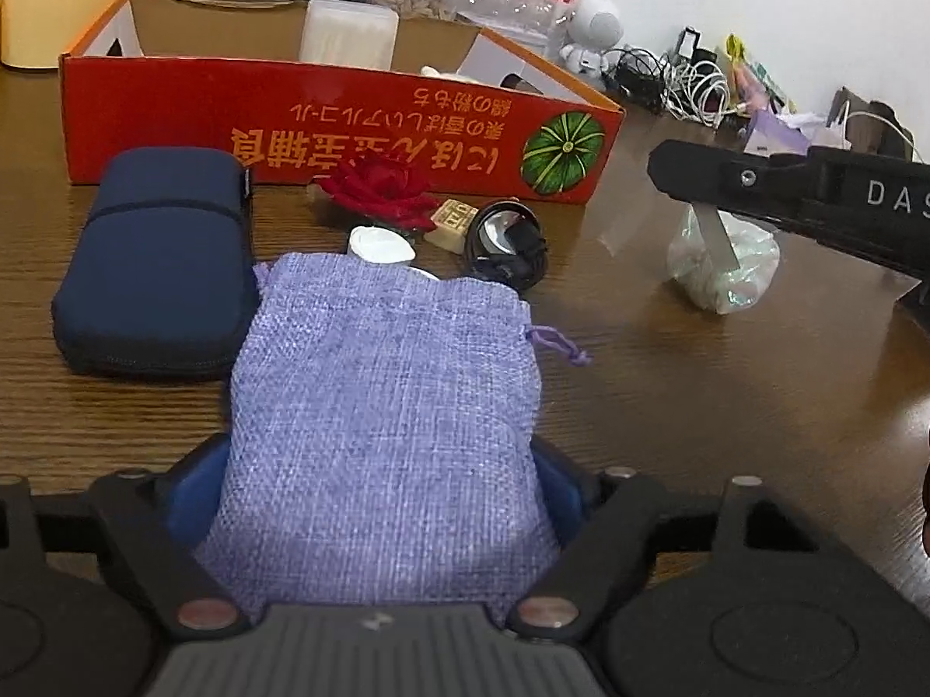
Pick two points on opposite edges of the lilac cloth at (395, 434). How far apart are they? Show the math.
True size ≈ 7.5 cm
Edges: (232, 436), (530, 434)
Size in pixels = √((530 − 232)² + (436 − 434)²) = 298 px
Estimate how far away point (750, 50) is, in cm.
81.5
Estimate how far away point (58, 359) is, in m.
0.180
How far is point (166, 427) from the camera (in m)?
0.169
